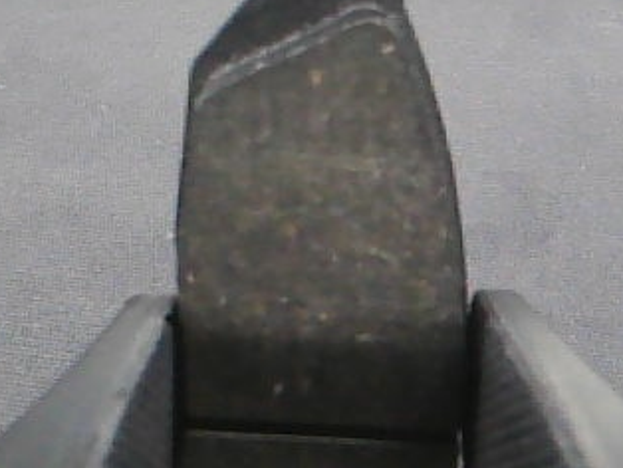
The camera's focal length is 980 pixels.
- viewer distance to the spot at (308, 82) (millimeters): 112
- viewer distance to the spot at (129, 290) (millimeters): 465
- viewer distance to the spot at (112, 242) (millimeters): 487
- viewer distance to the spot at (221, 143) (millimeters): 113
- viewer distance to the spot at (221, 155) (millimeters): 114
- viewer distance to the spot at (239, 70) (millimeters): 112
